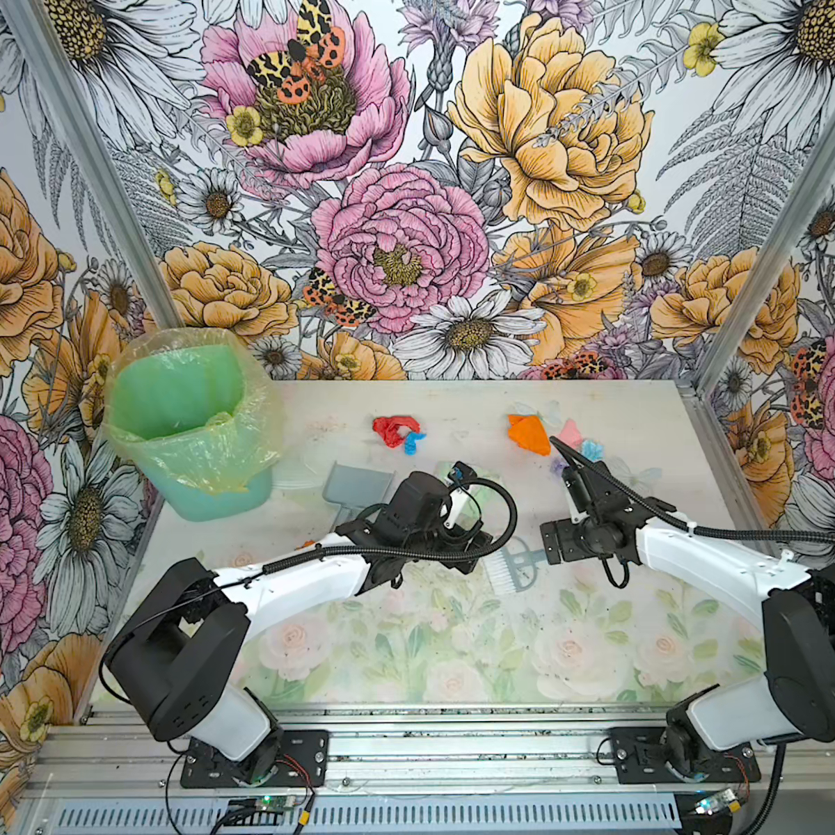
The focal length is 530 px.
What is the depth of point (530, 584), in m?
0.929
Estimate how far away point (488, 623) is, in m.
0.884
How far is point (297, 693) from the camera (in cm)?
81.1
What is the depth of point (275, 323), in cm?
114.1
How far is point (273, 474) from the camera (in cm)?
106.7
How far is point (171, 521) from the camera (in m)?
0.983
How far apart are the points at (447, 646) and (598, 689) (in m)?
0.244
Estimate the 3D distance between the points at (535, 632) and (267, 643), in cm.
43.7
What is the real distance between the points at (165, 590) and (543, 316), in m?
0.907
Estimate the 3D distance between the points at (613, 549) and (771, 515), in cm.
58.7
